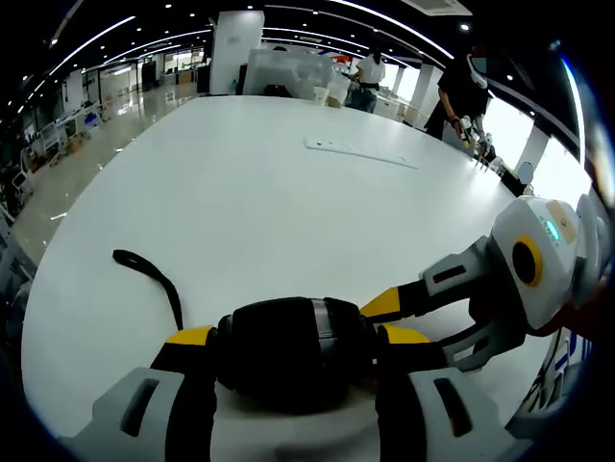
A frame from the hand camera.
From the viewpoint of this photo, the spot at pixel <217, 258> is 190 millimetres away.
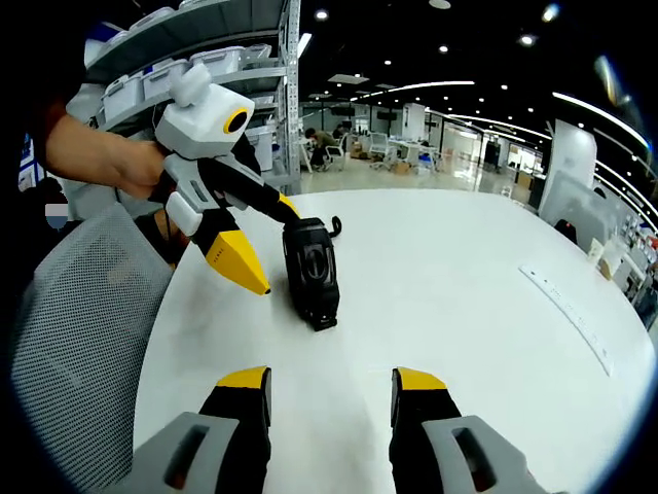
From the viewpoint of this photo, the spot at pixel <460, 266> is 292 millimetres away.
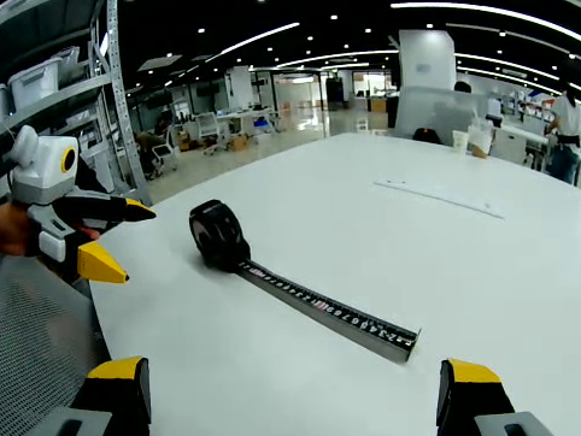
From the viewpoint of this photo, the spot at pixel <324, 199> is 485 millimetres away.
